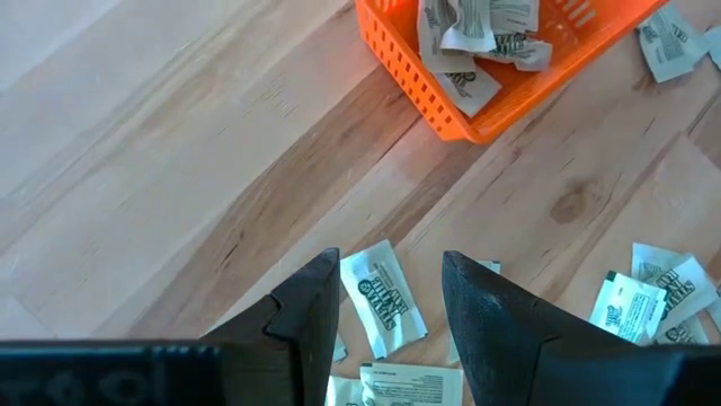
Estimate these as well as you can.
Q: Does moving the bright-orange plastic bin located at x=581, y=24 to the image centre require decreasing its x-coordinate? Format: JSON
A: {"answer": "yes"}
Q: If this image were shown on a transparent display and viewed from its front, is the pale sweetener packet located at x=629, y=306 to the left or right of the white packet located at x=372, y=274? Format: JSON
A: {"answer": "right"}
Q: Starting from the middle of the photo, should the arm slide right or left to avoid the pale sweetener packet located at x=629, y=306? Format: JSON
A: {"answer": "left"}
